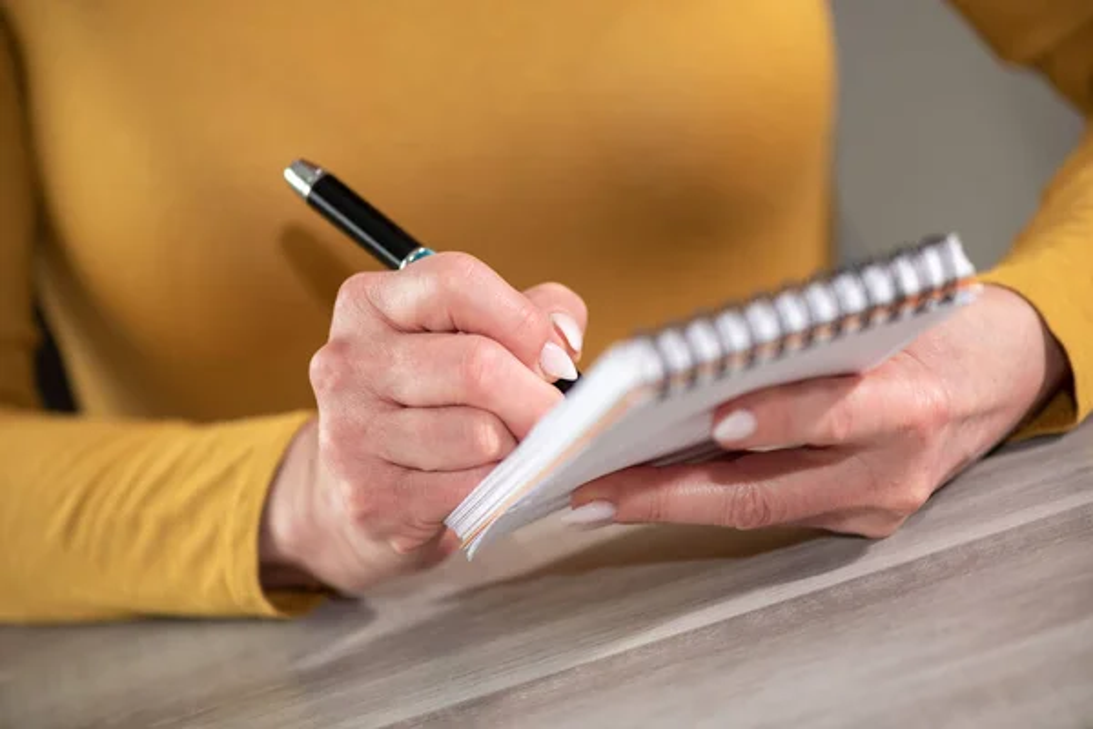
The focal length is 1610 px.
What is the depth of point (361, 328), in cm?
43.2
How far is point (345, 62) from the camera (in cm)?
55.9
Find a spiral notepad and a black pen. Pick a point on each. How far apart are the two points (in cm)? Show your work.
Spiral notepad: at (713, 374), depth ≈ 33.0 cm
Black pen: at (361, 221), depth ≈ 49.0 cm
Gap in the image plane ≈ 10.1 cm
Depth gap = 49.0 - 33.0 = 16.0 cm
Distance = √(gap in the image plane² + depth gap²) = √(10.1² + 16.0²) = 18.9 cm
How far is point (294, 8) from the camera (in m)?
0.557
